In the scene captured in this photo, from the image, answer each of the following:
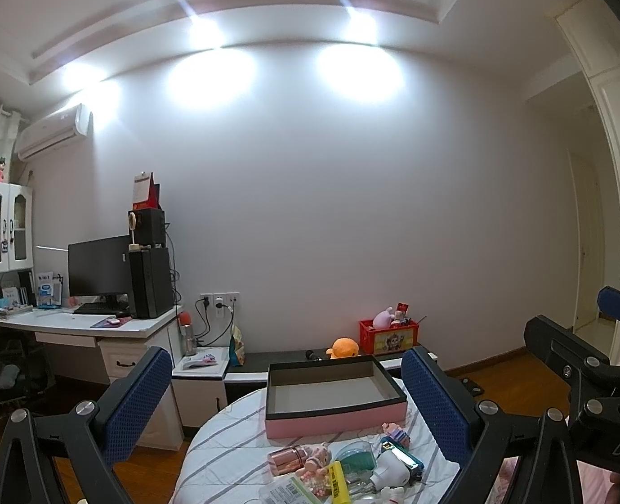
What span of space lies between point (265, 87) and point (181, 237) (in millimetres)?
1133

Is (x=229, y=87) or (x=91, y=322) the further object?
(x=229, y=87)

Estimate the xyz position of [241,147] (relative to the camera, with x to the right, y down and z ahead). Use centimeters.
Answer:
(-41.2, -65.0, 158.7)

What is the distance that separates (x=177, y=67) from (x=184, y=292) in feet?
5.346

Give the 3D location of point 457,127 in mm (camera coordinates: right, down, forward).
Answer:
(1151, -962, 1755)

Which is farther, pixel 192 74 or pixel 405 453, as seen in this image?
pixel 192 74

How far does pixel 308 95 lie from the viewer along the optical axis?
162.9 cm

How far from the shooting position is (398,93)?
169.7cm

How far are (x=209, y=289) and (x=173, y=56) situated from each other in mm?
1773

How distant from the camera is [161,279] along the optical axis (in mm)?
1346

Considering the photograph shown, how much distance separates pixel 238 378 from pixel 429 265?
136.7cm

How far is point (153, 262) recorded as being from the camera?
4.201ft

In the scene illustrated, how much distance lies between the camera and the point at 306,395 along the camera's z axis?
0.584 metres

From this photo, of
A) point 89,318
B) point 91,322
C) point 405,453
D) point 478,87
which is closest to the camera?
point 405,453

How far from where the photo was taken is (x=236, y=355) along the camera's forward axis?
140.6 cm

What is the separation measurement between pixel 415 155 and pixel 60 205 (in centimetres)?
262.2

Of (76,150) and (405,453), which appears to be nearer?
(405,453)

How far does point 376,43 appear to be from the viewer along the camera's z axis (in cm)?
165.5

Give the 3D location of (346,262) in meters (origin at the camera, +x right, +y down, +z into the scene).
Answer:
(0.220, 0.062, 1.664)

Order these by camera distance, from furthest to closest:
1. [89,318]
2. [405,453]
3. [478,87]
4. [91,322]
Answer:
[478,87] → [89,318] → [91,322] → [405,453]

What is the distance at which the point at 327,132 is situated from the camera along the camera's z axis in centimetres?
164.5

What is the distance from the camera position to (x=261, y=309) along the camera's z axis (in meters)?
1.611

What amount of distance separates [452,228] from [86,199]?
2589 mm
